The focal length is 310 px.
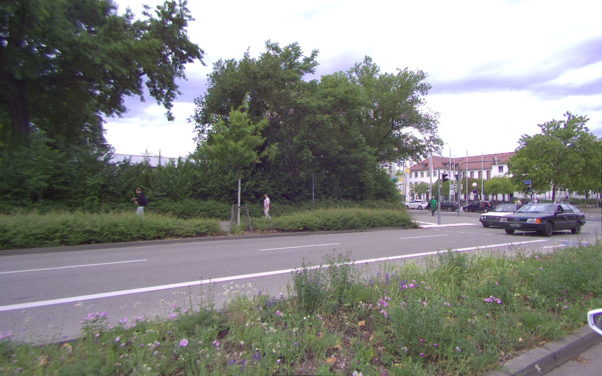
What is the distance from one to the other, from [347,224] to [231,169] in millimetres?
9347

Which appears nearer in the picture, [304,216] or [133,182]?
[304,216]

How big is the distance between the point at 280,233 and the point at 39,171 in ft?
38.8

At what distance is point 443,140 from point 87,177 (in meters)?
32.6

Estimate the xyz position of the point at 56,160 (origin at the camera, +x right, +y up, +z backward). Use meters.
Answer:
(-12.41, 1.44, -15.50)

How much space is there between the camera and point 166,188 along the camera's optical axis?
58.1ft

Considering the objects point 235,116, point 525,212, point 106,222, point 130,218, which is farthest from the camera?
point 525,212

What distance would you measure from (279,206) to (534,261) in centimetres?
1590

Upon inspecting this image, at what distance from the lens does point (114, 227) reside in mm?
10275

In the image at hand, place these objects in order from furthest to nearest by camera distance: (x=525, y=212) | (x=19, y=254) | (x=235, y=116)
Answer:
(x=525, y=212), (x=235, y=116), (x=19, y=254)

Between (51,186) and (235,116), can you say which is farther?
(51,186)

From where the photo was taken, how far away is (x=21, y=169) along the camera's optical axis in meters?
13.3

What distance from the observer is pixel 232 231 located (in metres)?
12.5

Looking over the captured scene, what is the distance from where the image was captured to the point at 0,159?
15.1 m

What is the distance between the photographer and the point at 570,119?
41109 millimetres

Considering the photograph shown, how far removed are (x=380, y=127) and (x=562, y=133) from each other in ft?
100

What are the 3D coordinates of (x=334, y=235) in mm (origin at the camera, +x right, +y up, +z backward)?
(1232, -1724, -12263)

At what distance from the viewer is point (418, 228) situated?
15079mm

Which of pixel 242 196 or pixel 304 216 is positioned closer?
pixel 304 216

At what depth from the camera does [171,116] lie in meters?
18.2

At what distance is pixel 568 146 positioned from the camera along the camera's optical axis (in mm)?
40047

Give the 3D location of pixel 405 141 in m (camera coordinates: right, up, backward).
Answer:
(10.74, 4.86, -32.29)

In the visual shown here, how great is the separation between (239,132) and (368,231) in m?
7.14
